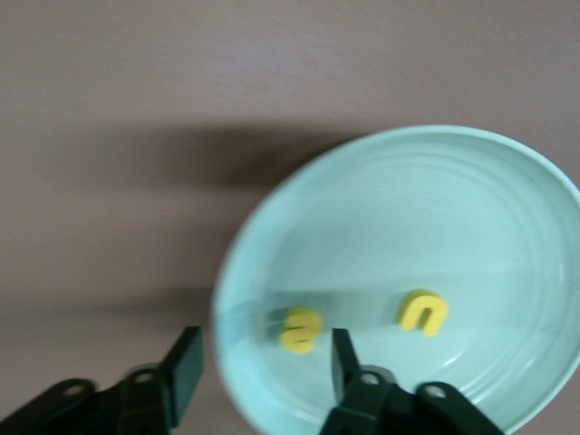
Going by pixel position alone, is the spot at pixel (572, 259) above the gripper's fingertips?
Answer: yes
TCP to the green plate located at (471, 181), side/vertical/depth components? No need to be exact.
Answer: 0.10 m right, 0.08 m up and 0.02 m forward
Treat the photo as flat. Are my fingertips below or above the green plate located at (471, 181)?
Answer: below
